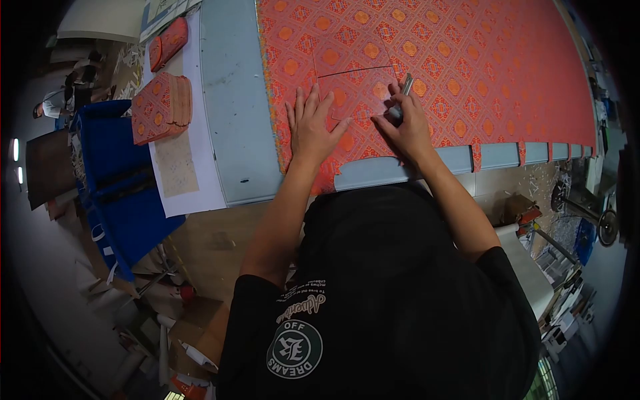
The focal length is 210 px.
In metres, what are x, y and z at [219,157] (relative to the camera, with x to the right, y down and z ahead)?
(-0.268, -0.107, 0.491)

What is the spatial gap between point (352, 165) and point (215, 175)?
1.183 feet

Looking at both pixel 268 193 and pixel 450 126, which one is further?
pixel 268 193

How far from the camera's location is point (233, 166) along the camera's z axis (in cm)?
49.3

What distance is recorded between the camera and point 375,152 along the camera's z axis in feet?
1.420

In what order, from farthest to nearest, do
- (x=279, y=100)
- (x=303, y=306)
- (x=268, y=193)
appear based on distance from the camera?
(x=268, y=193) → (x=279, y=100) → (x=303, y=306)

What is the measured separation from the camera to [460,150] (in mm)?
399

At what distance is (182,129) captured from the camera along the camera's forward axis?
0.471m

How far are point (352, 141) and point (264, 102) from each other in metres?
0.225

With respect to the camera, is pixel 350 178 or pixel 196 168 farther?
pixel 196 168

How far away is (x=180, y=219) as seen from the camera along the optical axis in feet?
5.560

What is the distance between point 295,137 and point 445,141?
34.2 centimetres

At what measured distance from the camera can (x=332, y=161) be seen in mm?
451

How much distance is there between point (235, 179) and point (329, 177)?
0.805 feet

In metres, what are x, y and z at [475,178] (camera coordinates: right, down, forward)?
(1.166, -0.138, 1.212)

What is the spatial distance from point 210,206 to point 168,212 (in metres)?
0.232

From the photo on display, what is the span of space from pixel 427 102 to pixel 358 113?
0.540ft

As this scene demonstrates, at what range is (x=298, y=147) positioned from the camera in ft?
1.333

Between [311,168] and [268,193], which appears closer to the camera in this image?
[311,168]

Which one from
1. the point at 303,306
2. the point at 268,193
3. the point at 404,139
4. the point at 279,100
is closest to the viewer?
the point at 303,306

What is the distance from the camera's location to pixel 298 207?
0.390 metres

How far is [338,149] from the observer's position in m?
0.446

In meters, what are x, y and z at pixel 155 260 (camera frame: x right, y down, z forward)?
(-1.944, 0.751, 1.755)
